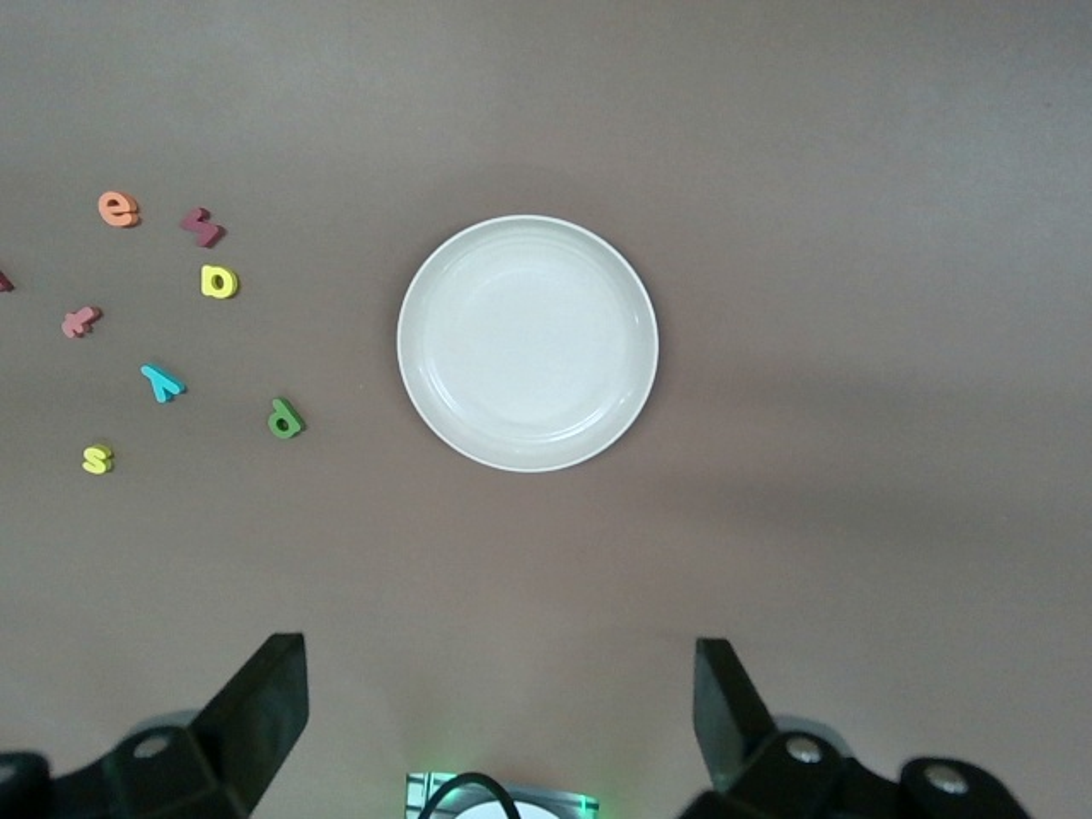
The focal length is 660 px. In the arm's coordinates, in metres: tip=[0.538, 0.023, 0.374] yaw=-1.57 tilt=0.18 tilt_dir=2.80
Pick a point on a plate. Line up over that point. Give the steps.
Plate: at (529, 342)
Going straight down, the gripper lands at: (560, 354)
Offset right in the picture ≈ -0.024 m
Offset up in the picture ≈ 0.010 m
Picture right, in the arm's axes = (cos(yaw), sin(yaw)) = (cos(-1.57), sin(-1.57)) = (0.001, -1.000)
Picture up, in the arm's axes = (-sin(yaw), cos(yaw)) = (1.000, 0.001)
Move = offset right * picture right + offset up * picture up = -0.024 * (0.001, -1.000) + 0.010 * (1.000, 0.001) = (0.010, 0.024) m
Goal = tip + move = (0.538, 0.023) + (0.010, 0.024) = (0.548, 0.047) m
Distance to move = sqrt(0.010^2 + 0.024^2) = 0.026 m
Lined up already (within 0.02 m)? 0.026 >= 0.02, so no
